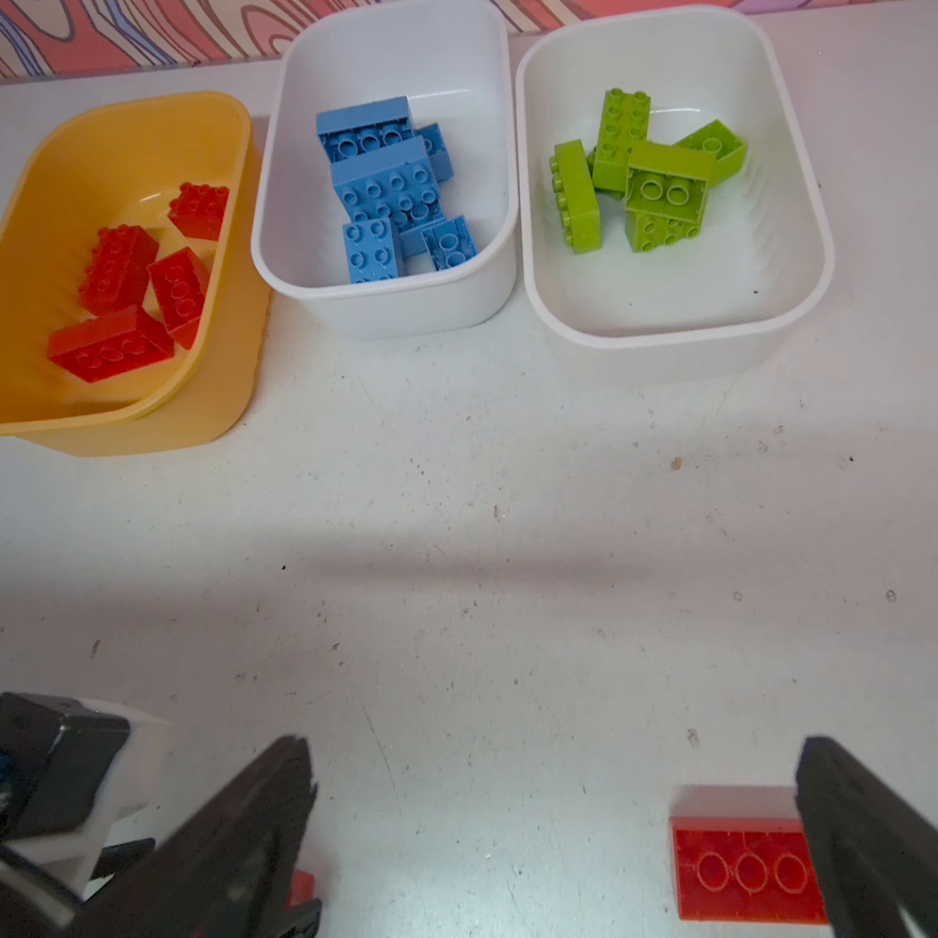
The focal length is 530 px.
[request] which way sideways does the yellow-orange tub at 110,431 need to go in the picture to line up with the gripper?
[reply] right
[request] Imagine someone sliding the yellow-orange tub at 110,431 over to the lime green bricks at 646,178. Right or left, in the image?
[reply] right
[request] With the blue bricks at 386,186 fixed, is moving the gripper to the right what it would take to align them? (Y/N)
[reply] N
